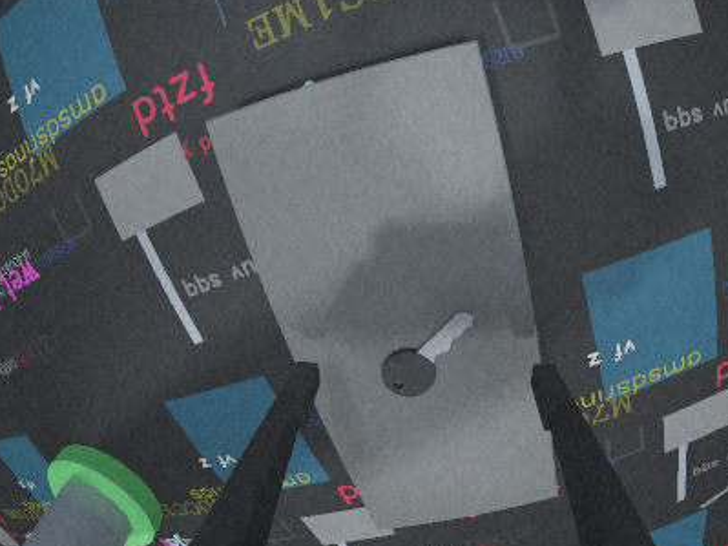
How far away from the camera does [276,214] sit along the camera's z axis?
16.4 centimetres

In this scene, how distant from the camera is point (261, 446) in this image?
118 mm

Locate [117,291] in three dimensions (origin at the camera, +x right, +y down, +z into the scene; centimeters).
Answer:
(-12.6, 1.0, 21.7)

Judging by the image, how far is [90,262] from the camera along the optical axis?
21.3 cm

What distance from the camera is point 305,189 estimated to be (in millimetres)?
159

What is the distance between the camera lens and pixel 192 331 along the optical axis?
221 mm

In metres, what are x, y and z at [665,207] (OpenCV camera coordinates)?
(0.130, -0.028, 0.173)

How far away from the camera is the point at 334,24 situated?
0.16 metres

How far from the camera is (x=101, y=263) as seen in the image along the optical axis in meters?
0.21

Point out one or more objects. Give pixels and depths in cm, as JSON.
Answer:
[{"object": "key", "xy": [422, 358], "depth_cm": 17.7}, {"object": "box", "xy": [385, 265], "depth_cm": 16.7}]

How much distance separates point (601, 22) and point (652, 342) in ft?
0.50

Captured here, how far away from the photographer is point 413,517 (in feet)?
0.72
